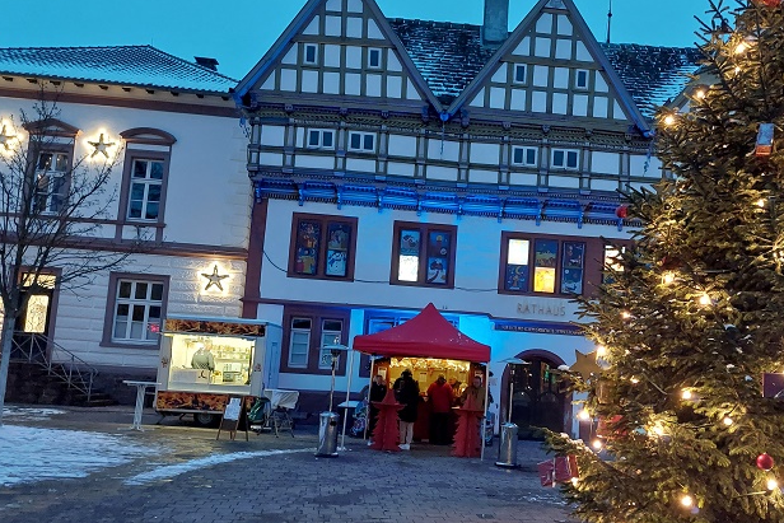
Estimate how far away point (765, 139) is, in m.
6.833
